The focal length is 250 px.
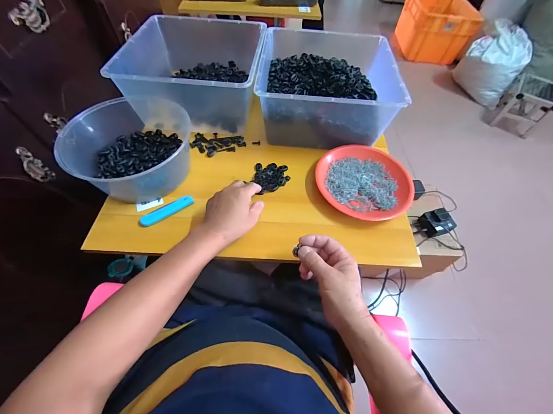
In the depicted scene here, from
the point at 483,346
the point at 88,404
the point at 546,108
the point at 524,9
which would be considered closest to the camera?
the point at 88,404

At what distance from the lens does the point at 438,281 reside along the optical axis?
96.5 centimetres

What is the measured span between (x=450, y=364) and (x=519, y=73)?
1.680 meters

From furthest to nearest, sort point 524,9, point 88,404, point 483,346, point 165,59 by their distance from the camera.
point 524,9
point 483,346
point 165,59
point 88,404

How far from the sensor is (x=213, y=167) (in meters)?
0.535

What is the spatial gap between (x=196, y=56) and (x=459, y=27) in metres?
1.981

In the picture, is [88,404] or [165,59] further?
[165,59]

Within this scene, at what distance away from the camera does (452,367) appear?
2.787ft

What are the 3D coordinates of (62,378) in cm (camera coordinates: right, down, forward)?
(-19.3, 15.5, 22.2)

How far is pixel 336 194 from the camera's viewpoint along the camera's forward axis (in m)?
0.497

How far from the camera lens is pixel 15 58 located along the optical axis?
0.427 meters

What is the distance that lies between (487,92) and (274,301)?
1.864 metres

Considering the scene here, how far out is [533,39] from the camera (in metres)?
1.414

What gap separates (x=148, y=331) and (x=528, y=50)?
2205 millimetres

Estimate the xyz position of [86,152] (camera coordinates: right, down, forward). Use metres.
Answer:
(-0.362, -0.104, 0.469)

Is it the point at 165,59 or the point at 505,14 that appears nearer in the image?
the point at 165,59

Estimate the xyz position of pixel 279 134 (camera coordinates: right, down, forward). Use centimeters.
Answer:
(0.8, -16.7, 56.2)

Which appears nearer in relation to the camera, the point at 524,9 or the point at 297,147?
the point at 297,147

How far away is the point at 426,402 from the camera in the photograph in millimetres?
278

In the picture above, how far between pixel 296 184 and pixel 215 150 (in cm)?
20.2

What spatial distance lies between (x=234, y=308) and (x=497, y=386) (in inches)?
36.67

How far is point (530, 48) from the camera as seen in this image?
140.0 cm

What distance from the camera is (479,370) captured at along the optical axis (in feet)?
2.639
